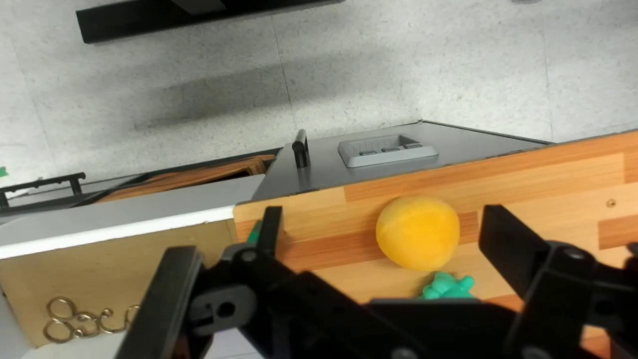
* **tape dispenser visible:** 0
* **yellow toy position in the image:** column 418, row 232
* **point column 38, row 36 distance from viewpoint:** 86.1 centimetres
